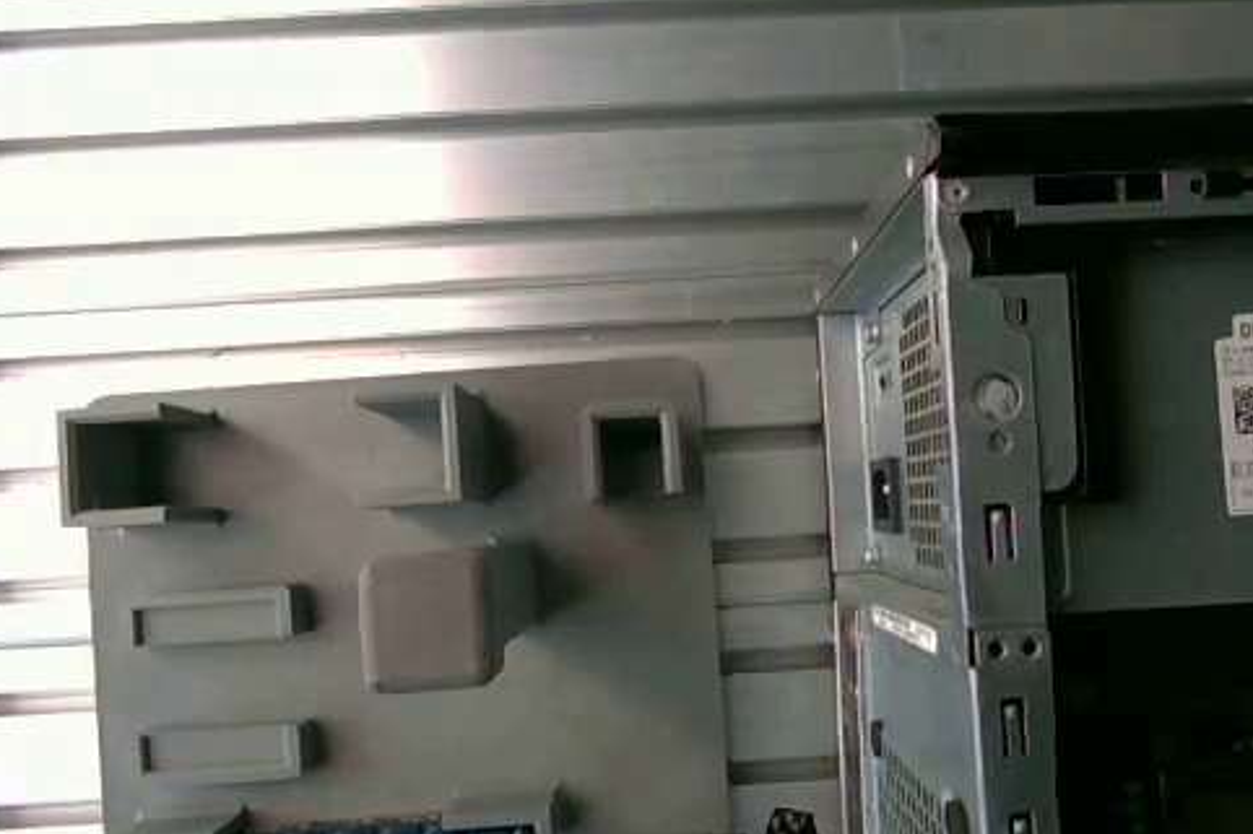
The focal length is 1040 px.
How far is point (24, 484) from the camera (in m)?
0.369
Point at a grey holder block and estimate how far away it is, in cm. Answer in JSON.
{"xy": [440, 614], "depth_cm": 22.3}
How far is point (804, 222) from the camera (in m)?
0.375
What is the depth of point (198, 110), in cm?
37.2
